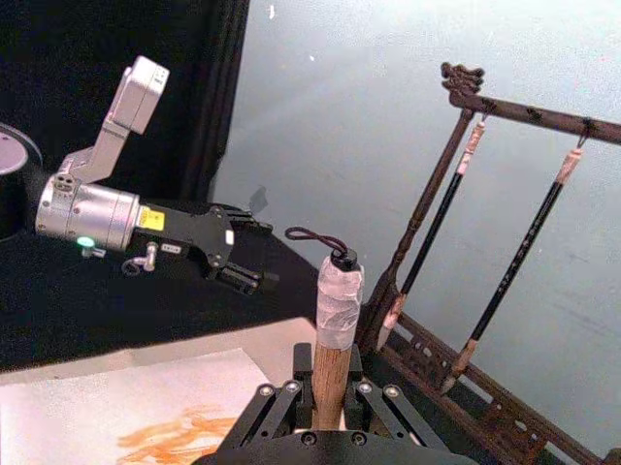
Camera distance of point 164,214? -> 38.3 cm
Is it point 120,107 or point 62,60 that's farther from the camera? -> Point 62,60
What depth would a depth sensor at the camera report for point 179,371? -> 38.7 cm
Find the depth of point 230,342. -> 45.6 cm
